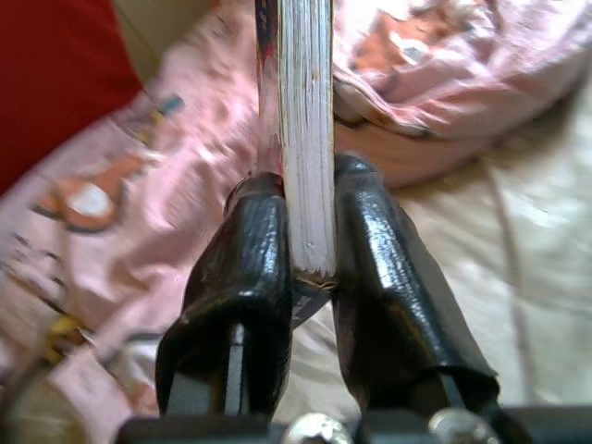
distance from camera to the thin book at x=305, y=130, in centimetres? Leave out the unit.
7.1

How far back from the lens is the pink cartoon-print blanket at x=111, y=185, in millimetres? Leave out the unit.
429

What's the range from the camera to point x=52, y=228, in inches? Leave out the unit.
16.3

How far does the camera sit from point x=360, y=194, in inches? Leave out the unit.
2.7

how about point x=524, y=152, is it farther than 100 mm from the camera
Yes.

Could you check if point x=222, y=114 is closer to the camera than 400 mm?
No.

